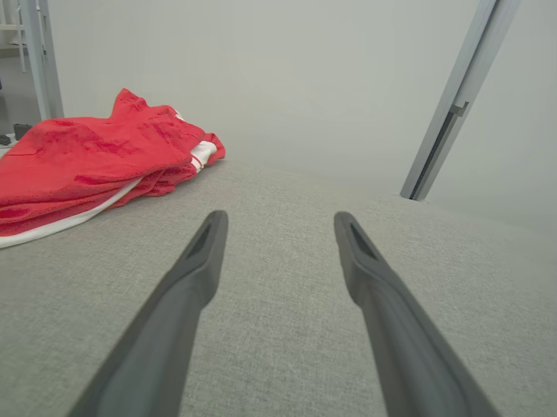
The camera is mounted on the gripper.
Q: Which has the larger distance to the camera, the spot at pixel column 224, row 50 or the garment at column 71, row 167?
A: The spot at pixel column 224, row 50 is the more distant one.
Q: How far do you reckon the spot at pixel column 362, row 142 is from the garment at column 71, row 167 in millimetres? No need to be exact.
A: approx 602 mm
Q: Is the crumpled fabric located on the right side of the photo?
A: No, it is on the left.
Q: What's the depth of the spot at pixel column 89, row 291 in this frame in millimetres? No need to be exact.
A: About 219 mm from the camera.
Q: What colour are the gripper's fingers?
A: The gripper's fingers are grey.
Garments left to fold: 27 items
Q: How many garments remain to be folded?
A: There are 27 items left to fold.
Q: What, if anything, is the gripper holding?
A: Nothing.
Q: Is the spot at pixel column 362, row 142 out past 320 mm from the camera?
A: Yes
